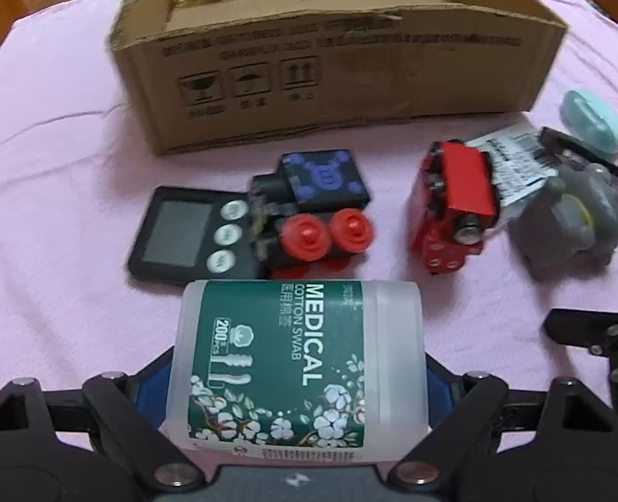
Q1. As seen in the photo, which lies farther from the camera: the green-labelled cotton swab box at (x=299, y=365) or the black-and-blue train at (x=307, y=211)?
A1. The more distant is the black-and-blue train.

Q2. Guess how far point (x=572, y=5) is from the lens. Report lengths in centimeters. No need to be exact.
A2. Estimated at 36 centimeters.

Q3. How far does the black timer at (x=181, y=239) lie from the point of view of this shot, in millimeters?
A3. The black timer at (x=181, y=239) sits about 184 millimeters away.

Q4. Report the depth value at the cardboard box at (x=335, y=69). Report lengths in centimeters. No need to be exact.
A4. Close to 19 centimeters.

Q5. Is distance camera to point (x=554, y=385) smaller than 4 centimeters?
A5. No.

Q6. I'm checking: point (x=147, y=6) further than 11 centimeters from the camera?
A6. Yes.

